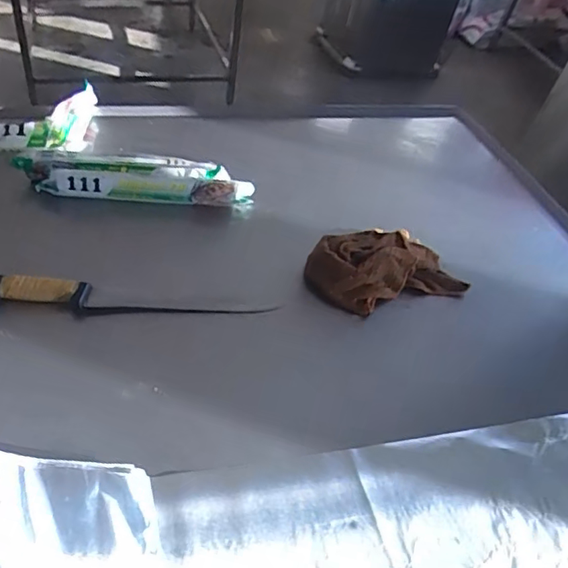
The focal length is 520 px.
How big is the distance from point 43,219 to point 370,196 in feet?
2.025

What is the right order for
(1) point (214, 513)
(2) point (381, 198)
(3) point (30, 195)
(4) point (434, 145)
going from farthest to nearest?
(4) point (434, 145), (2) point (381, 198), (3) point (30, 195), (1) point (214, 513)

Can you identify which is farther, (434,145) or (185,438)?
(434,145)

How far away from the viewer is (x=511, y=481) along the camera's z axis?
2.083 feet

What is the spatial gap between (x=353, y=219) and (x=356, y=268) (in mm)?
277

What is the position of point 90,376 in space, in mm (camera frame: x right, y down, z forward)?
(-251, 117, 637)

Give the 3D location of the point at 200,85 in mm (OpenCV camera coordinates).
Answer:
(-437, -947, 2772)

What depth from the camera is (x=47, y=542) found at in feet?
1.353

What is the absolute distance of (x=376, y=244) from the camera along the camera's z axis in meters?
0.884

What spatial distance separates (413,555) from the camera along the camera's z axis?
532 mm

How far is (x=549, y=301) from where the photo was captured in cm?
91.1

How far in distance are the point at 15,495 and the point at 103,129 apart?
0.895 m

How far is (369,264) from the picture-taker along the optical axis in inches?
33.50

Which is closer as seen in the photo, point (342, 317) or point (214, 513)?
point (214, 513)

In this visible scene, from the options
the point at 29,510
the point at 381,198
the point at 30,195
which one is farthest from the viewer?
the point at 381,198

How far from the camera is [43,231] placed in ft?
3.163

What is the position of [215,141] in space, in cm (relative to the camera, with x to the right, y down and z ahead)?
(-15.2, -28.5, 114.7)

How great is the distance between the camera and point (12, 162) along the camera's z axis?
92.1 centimetres

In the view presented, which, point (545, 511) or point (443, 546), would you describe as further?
point (545, 511)

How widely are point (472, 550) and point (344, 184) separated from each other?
736 millimetres

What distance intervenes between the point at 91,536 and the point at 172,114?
3.066 ft

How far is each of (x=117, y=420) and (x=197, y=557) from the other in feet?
0.646

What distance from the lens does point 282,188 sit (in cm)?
112.0
